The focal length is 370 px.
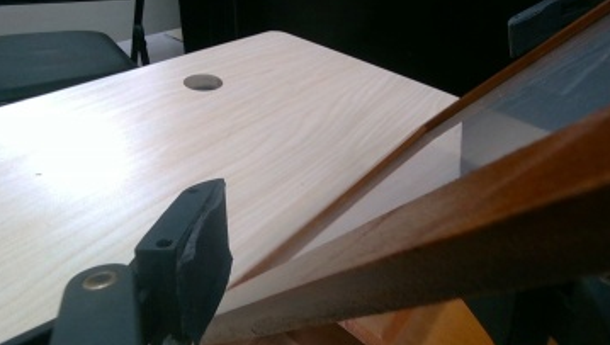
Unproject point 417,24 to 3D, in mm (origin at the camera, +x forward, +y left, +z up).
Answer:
(963, -289, 381)

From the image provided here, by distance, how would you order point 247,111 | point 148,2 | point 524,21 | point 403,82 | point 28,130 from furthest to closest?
point 148,2
point 403,82
point 247,111
point 28,130
point 524,21

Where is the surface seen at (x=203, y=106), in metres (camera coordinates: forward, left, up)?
(0.427, 0.119, 0.077)

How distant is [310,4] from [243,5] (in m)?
0.361

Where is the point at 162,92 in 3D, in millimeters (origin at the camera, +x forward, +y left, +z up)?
(440, 172, 96)

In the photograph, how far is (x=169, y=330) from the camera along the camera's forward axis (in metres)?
0.073

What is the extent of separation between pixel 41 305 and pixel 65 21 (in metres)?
1.621

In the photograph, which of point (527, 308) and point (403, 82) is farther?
point (403, 82)

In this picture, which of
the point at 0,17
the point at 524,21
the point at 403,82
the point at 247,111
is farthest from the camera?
the point at 0,17

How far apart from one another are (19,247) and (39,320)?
0.213 feet

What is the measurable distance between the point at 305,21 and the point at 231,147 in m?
0.992

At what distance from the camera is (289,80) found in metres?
0.513

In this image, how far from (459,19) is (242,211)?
81.8 cm

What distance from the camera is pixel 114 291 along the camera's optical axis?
62mm

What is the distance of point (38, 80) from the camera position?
33.75 inches

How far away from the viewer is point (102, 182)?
30.5 cm

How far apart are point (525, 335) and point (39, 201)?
326mm

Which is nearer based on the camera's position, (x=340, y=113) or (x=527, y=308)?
(x=527, y=308)

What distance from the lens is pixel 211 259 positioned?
0.085m

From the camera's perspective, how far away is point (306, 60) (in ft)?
1.912

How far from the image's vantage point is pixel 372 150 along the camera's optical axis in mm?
403

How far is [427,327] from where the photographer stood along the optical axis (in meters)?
0.239

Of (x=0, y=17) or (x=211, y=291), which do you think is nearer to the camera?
(x=211, y=291)
